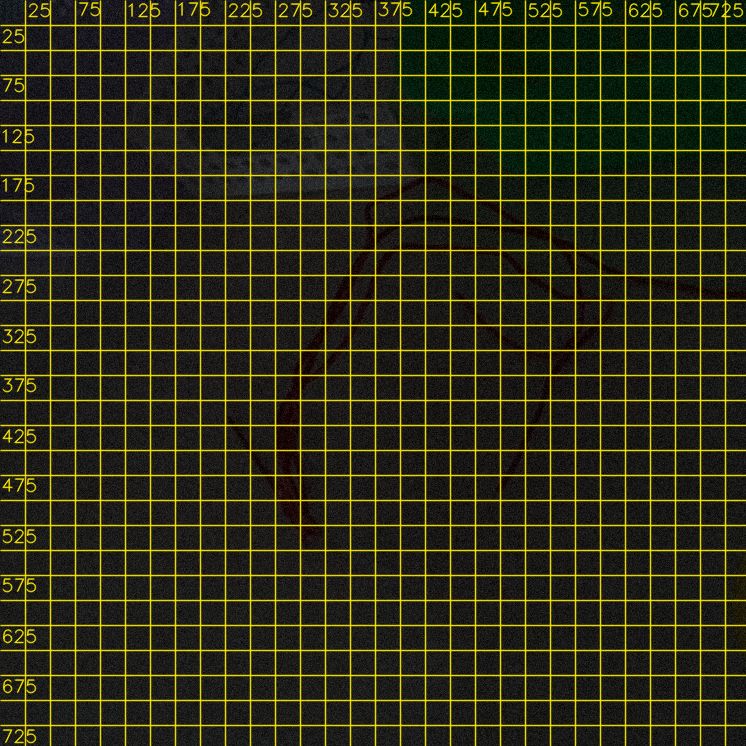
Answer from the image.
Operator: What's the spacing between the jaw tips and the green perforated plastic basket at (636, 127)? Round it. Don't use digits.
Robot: Thirty-six centimetres
